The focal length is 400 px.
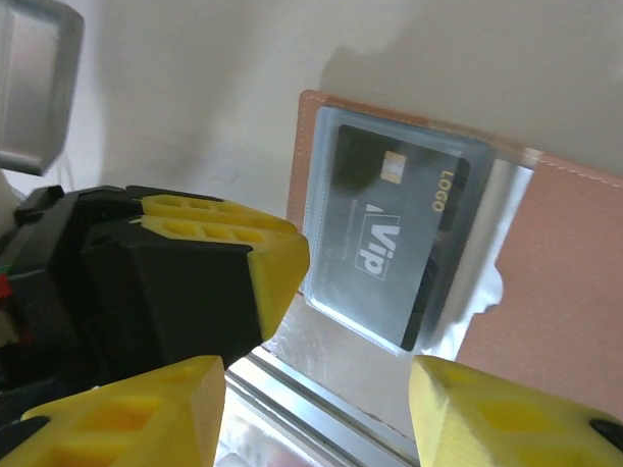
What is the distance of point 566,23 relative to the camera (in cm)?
11.9

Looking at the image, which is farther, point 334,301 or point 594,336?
point 334,301

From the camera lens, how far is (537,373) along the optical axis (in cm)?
14.5

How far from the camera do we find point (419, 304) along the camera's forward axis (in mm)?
164

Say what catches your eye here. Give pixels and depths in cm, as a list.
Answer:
- VIP card [391, 226]: 16.1 cm

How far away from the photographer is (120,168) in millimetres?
298

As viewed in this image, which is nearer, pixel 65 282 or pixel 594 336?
pixel 65 282

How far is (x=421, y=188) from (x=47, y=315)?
0.12 metres

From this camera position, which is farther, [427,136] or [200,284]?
[427,136]

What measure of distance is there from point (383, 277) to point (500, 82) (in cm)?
8.5

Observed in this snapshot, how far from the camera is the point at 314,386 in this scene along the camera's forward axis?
0.24 m

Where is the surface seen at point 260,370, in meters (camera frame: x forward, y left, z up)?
(0.271, 0.034, -0.093)

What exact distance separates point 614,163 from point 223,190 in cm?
18.4

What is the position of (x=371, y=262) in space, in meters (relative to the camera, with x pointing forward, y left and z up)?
(0.172, -0.026, -0.012)

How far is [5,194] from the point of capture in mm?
134

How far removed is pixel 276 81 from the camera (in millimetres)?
189

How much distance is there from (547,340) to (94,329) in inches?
5.82

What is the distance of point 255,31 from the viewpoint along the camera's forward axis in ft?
0.61
